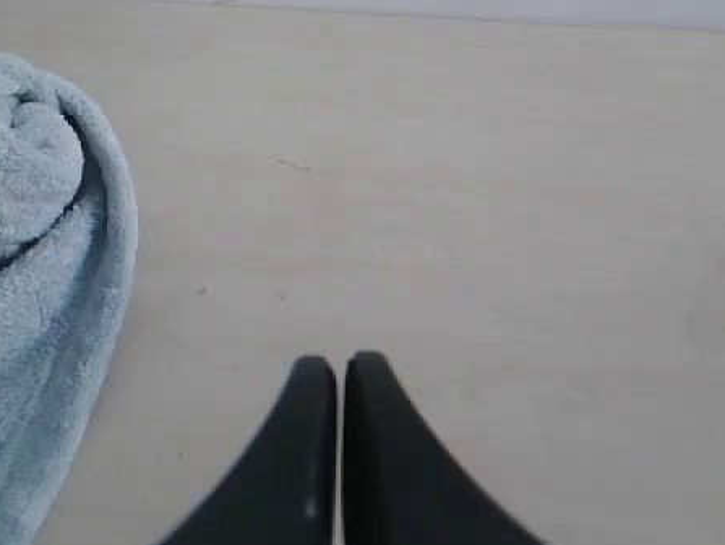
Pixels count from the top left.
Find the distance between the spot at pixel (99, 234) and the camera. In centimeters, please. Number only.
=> 36.3
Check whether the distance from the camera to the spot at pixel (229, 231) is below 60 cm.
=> yes
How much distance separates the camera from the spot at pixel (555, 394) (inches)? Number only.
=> 13.6
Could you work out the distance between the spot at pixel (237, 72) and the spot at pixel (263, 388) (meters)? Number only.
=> 0.298
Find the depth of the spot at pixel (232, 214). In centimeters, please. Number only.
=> 43.6
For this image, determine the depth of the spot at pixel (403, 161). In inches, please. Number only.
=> 18.9
